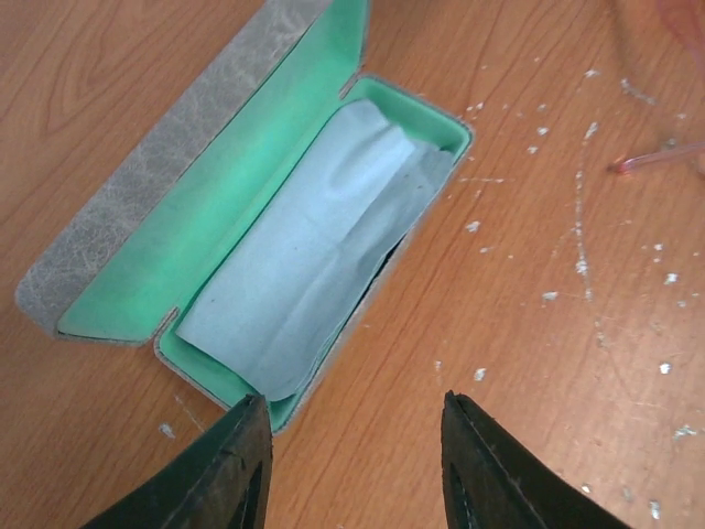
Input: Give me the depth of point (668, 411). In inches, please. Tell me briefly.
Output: Point (668, 411) appears at a camera distance of 7.1 in.
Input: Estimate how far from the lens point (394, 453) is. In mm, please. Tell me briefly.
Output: The z-distance from the camera to point (394, 453) is 178 mm.
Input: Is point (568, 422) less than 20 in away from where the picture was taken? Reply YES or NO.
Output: YES
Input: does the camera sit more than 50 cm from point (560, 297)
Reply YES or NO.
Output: NO
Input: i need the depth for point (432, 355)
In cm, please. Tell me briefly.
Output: The range from the camera to point (432, 355) is 18.8 cm.
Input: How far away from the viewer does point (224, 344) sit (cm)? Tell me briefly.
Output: Seen from the camera, point (224, 344) lies at a depth of 18.2 cm.
